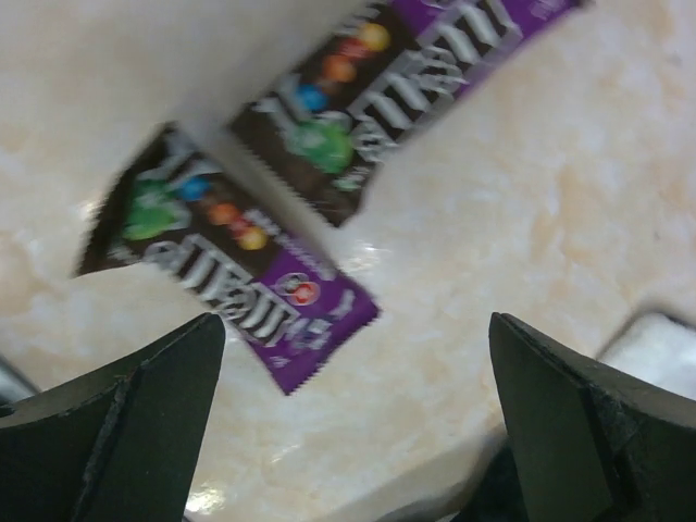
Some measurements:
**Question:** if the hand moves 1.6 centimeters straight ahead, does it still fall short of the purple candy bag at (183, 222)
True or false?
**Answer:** true

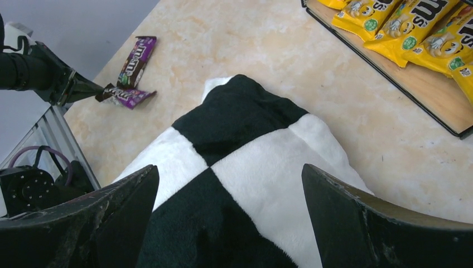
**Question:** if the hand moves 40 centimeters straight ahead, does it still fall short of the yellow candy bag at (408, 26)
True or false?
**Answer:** false

